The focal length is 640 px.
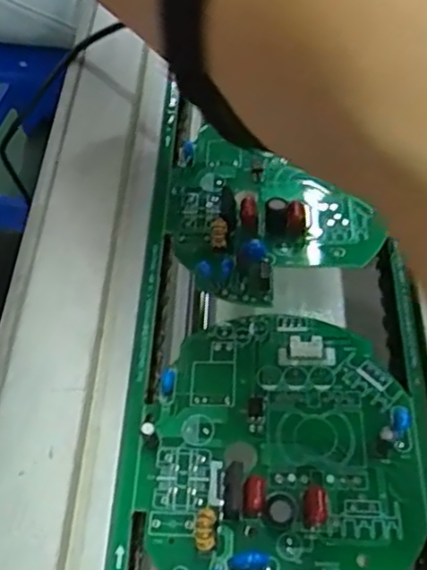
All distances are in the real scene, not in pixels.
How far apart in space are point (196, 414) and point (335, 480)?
0.154 feet

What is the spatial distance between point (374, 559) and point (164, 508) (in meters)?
0.061

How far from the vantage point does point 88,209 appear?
0.245 metres

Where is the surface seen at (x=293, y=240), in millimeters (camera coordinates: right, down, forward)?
(30, -17, 238)

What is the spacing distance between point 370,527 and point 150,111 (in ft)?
0.608

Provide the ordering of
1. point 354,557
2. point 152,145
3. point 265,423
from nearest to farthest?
point 354,557, point 265,423, point 152,145

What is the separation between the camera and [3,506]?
184mm

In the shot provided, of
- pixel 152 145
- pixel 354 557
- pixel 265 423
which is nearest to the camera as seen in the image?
pixel 354 557

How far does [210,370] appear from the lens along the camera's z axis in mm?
215

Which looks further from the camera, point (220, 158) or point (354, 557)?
point (220, 158)

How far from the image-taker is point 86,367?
0.208m

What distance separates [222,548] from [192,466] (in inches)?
0.99

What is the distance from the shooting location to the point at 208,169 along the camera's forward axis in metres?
0.264

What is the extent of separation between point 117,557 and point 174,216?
0.126 meters

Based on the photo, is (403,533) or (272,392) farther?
(272,392)

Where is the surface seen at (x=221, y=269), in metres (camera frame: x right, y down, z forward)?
(0.003, -0.005, 0.228)

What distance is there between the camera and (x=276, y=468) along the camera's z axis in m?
0.194

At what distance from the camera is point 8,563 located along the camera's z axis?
0.176 meters

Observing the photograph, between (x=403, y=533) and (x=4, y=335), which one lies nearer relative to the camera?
(x=403, y=533)

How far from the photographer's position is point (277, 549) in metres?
0.182

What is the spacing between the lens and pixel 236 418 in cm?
20.4

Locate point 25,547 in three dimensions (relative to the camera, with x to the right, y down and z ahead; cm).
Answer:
(-5.2, 7.3, 17.7)

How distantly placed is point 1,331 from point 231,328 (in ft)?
0.258
